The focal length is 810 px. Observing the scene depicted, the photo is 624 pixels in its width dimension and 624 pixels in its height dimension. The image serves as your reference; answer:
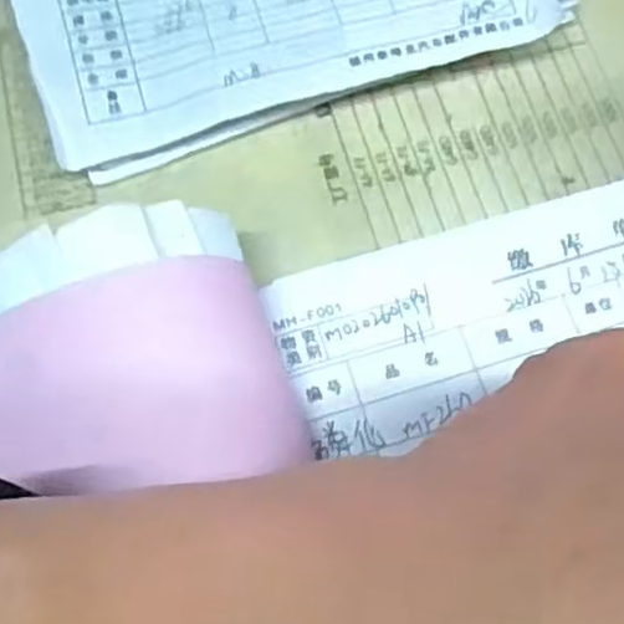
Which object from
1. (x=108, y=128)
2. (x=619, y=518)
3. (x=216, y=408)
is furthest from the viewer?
(x=108, y=128)

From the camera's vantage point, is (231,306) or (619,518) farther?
(231,306)

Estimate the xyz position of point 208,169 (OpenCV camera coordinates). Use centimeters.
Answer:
(-2.8, -3.9, 23.9)

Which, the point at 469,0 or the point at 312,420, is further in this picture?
the point at 469,0

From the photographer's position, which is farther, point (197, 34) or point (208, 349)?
point (197, 34)

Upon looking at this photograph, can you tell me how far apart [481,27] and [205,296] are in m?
0.117

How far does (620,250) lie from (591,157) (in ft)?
0.114

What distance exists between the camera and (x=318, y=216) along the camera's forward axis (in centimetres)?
23.1

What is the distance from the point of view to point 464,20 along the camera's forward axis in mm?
239

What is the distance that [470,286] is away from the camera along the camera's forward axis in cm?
21.2

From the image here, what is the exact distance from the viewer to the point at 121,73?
0.247 m

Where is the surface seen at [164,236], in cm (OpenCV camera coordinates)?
(-3.3, -1.7, 19.6)

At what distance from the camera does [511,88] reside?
243 mm

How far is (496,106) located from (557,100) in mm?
19

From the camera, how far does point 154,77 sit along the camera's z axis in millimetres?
245

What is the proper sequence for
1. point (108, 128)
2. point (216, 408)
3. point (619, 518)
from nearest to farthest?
point (619, 518) < point (216, 408) < point (108, 128)

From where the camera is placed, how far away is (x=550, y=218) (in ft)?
0.721

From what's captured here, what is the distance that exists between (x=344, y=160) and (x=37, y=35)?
0.304 ft

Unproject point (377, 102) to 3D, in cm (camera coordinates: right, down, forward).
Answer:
(2.0, -6.1, 24.4)

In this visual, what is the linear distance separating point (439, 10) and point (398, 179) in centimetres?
5.2

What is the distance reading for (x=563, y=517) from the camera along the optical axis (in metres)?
0.113

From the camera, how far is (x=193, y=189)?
0.235 m

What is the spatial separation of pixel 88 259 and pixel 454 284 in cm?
8.9
